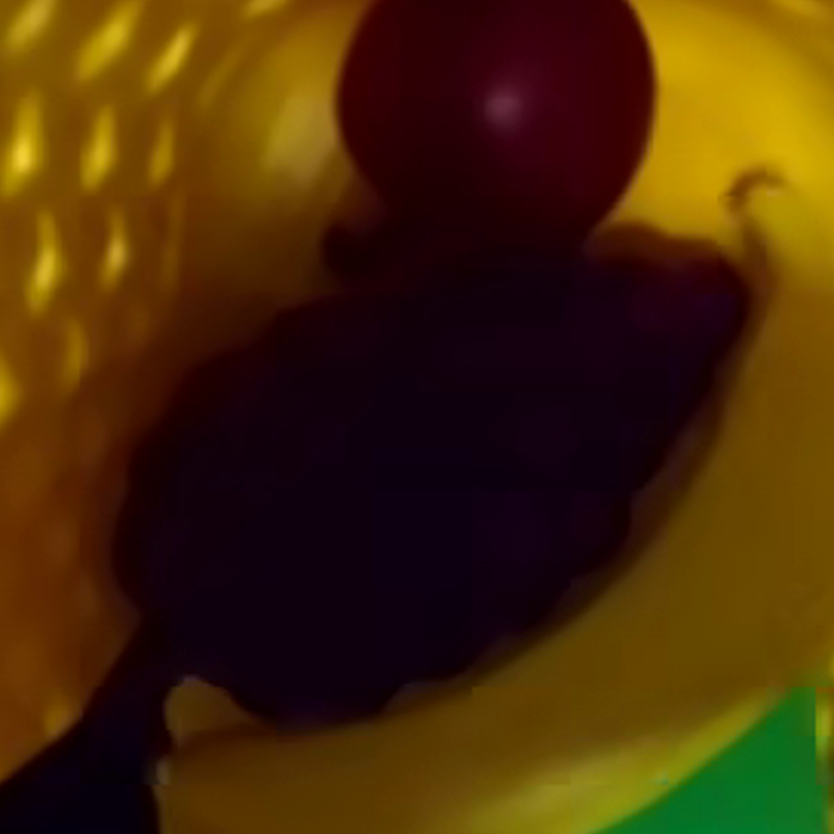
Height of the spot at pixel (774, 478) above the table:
0.05 meters.
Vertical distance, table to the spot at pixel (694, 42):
0.00 meters.
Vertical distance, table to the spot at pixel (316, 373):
0.04 meters.
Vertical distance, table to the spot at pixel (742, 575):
0.05 meters.
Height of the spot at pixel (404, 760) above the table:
0.06 meters.
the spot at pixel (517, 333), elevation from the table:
0.04 meters.
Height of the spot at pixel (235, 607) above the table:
0.04 meters.
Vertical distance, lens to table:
0.20 meters.
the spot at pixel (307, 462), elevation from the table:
0.04 meters.
